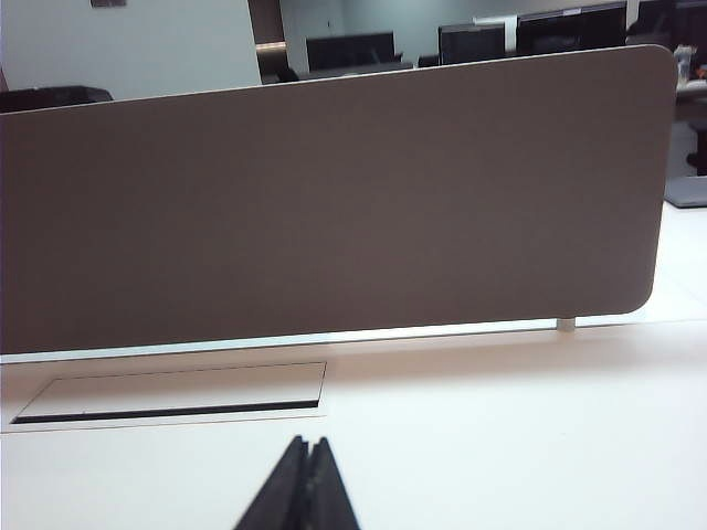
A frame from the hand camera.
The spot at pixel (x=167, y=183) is 25 centimetres above the work surface.
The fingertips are 29 centimetres off the work surface.
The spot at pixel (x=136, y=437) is 0 centimetres above the work surface.
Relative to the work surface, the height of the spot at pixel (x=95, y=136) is 31 centimetres.
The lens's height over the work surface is 36 centimetres.
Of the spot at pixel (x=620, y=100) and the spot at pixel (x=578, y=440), the spot at pixel (x=620, y=100) is higher.
